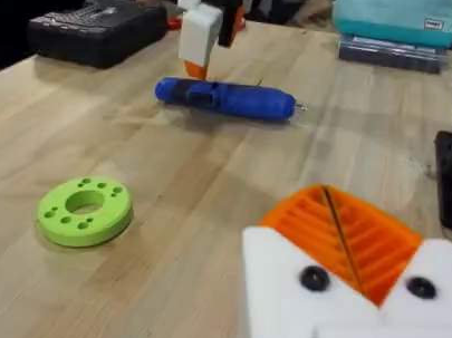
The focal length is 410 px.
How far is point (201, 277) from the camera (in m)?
0.356
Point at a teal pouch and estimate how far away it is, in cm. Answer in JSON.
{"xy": [412, 12], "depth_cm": 72.6}
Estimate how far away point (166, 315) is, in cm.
32.5
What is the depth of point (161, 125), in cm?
56.5
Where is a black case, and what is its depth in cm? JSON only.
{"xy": [92, 37], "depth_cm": 68.7}
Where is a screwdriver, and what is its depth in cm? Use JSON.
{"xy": [243, 100], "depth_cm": 56.1}
